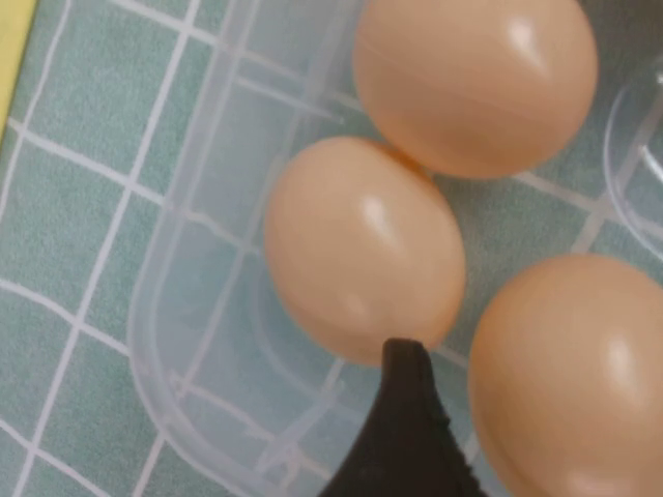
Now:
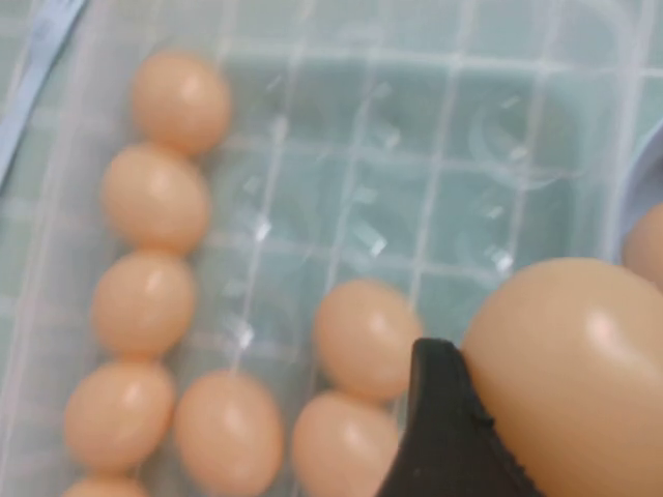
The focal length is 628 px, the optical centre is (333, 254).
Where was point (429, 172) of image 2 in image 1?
out of view
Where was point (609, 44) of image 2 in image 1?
out of view
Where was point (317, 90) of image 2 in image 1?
out of view
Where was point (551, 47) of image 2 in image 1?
out of view
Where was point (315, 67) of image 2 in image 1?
out of view
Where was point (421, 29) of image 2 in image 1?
out of view
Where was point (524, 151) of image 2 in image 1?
out of view
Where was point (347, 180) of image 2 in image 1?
out of view
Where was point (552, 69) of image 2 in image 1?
out of view
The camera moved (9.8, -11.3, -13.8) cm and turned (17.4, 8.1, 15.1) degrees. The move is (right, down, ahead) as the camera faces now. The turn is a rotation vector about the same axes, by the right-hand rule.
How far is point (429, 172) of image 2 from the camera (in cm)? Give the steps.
Match in image 1: out of view, so can't triangulate
Estimated depth ≈ 29.0 cm
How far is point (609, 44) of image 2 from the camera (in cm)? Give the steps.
Match in image 1: out of view, so can't triangulate
Estimated depth ≈ 28.1 cm
